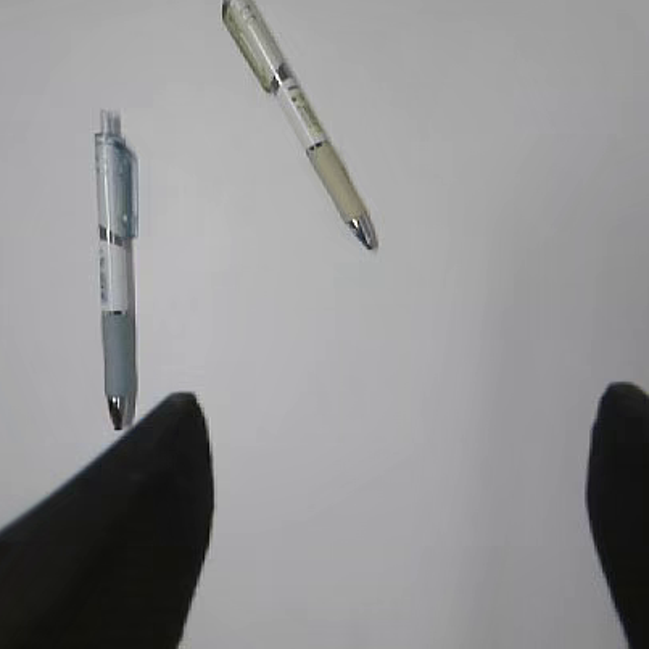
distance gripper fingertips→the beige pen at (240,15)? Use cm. 29.1
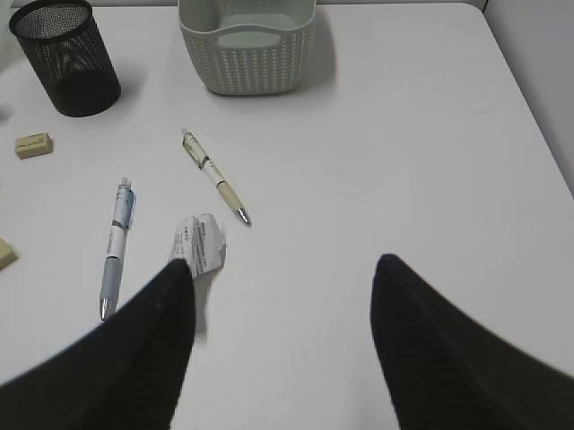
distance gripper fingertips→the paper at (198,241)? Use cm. 25.1
